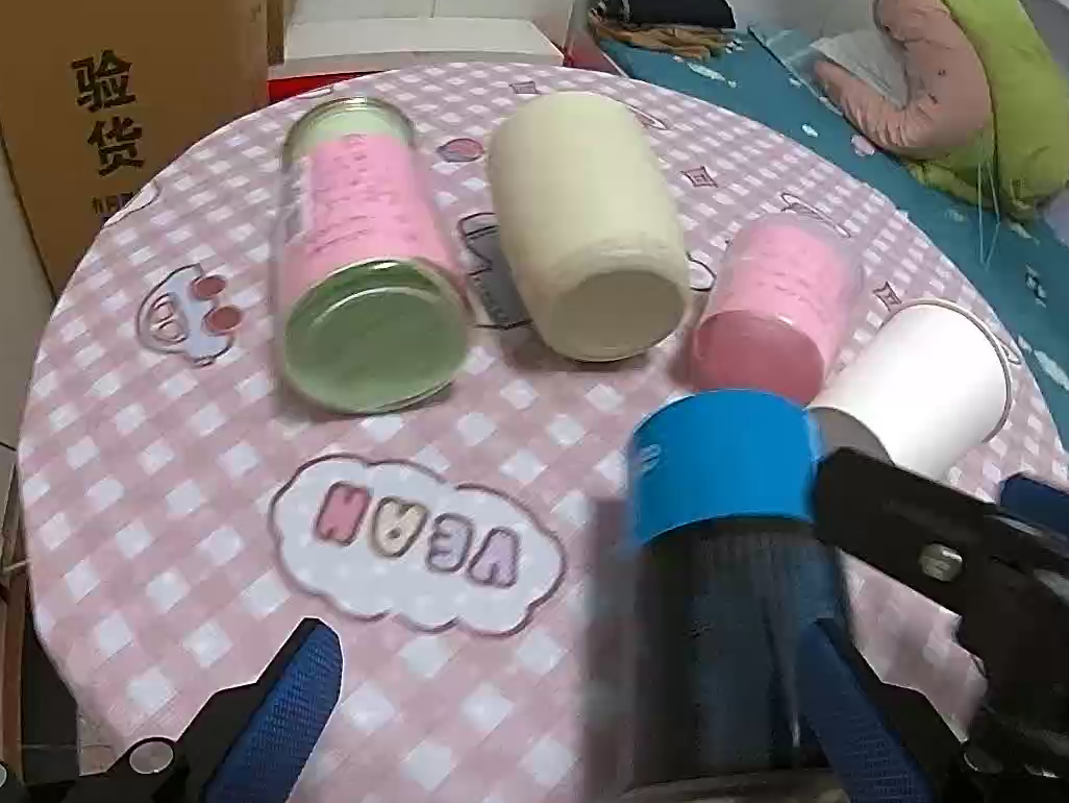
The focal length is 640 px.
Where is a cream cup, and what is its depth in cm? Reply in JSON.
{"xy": [589, 228], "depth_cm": 21.8}
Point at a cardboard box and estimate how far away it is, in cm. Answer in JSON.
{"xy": [120, 93], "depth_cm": 68.6}
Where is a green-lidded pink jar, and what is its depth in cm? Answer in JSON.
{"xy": [359, 260], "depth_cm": 18.0}
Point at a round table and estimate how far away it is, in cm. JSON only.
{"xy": [172, 468], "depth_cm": 19.7}
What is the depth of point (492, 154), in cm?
26.0
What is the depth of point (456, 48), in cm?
122.5
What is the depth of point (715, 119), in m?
0.457
